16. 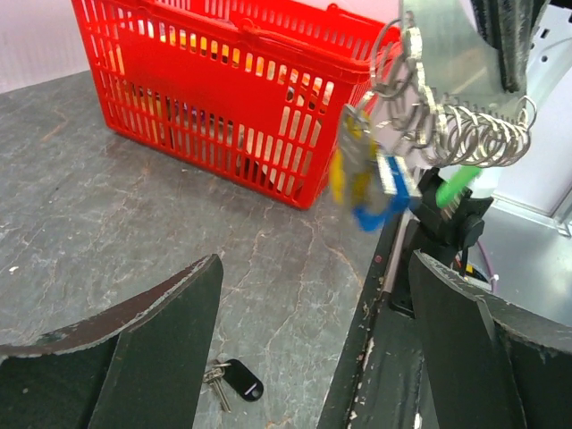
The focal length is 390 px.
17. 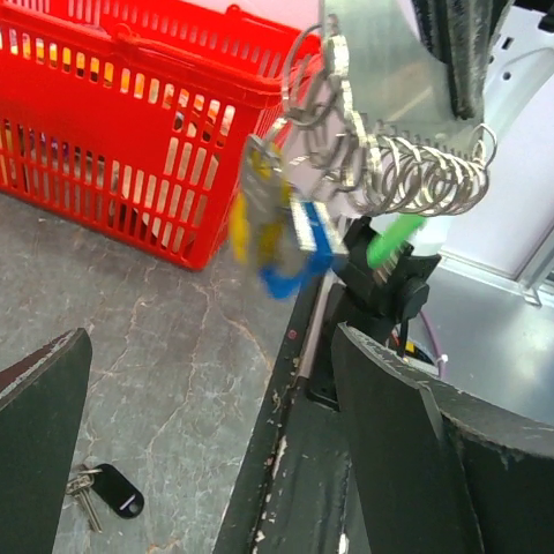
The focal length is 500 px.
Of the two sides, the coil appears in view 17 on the right.
